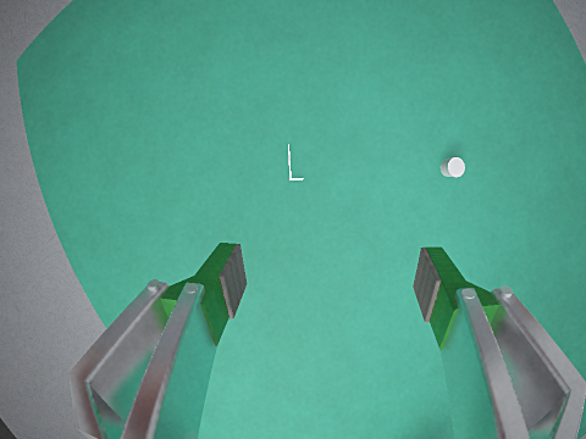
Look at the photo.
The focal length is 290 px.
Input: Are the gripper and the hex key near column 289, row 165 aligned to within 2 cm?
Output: no
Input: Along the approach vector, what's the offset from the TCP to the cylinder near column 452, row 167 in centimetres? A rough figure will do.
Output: 20 cm
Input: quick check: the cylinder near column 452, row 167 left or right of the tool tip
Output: right
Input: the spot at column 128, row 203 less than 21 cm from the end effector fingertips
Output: no
